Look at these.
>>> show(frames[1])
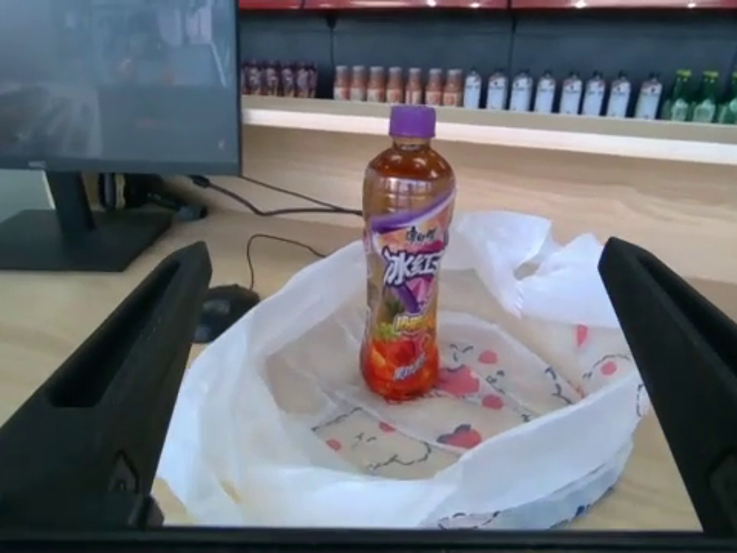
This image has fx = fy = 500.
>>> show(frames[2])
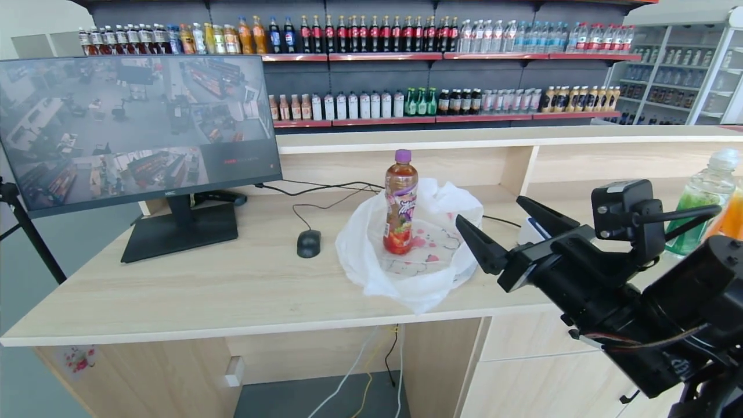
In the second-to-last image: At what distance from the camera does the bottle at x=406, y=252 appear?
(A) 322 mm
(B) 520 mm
(A)
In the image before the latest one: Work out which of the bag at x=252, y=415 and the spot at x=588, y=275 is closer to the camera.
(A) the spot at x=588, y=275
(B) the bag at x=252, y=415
(B)
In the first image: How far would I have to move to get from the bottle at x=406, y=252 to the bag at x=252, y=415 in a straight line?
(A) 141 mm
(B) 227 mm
(A)
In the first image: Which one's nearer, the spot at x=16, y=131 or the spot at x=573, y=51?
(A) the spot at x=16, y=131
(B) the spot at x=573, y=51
(A)
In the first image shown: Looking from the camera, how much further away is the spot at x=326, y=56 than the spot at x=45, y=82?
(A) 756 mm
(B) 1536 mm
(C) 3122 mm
(B)
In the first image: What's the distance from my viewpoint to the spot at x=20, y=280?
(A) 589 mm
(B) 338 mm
(A)
